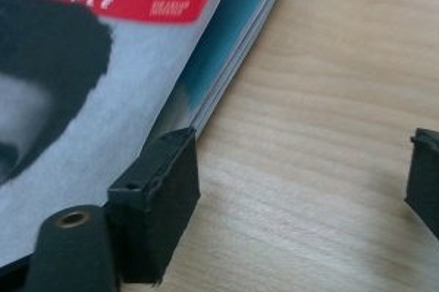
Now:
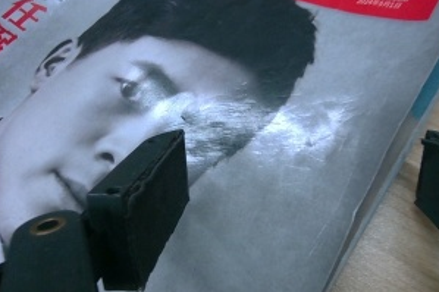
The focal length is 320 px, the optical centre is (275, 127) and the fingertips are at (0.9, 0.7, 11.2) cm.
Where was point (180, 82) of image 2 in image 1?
out of view
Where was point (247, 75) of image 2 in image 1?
[43, 94]
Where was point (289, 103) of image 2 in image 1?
[80, 115]
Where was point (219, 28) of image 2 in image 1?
[17, 51]
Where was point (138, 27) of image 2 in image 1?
out of view
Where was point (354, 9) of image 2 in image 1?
[147, 19]
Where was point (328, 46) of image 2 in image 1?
[121, 56]
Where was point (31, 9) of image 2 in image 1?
out of view
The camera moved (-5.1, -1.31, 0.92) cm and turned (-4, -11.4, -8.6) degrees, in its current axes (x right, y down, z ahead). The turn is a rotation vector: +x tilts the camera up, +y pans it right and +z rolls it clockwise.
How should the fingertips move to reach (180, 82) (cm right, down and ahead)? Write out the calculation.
Same point in image 1: out of view, so can't triangulate
Depth ≈ 12.9 cm
Right of the camera = (x − centre x) × depth / focal length = (180 − 275) × 12.9 / 320 = -3.8 cm
Down from the camera = (y − centre y) × depth / focal length = (82 − 127) × 12.9 / 320 = -1.8 cm
From the fingertips = (right, down, depth) − fingertips = (-3.8, -1.8, 12.9) − (0.9, 0.7, 11.2) = (-4.7, -2.5, 1.7) cm
If I closed now, would that point be between the fingertips? no
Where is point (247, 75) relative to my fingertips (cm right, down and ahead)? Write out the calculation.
Same point in image 1: (43, 94)
Lens distortion: small
Corrected for the turn = (43, 94) rotated by (4, 11.4, 8.6) degrees = (135, 49)
Shift in x = 135 − 247 = -112 px
Pixels from centre = 135 − 275 = -140 px
Depth = (focal length × move right − pixels from centre × move ahead) / shift = (320 × (-5.1) − (-140) × 0.92) / (-112) = (-1632 − (-128.8)) / (-112) = -1503.2 / (-112) = 13.4 cm
Right of the camera = (x − centre x) × depth / focal length = (247 − 275) × 13.4 / 320 = -1.2 cm
Down from the camera = (y − centre y) × depth / focal length = (75 − 127) × 13.4 / 320 = -2.2 cm
From the fingertips = (right, down, depth) − fingertips = (-1.2, -2.2, 13.4) − (0.9, 0.7, 11.2) = (-2.1, -2.9, 2.2) cm
If I closed now, would that point be between the fingertips? no
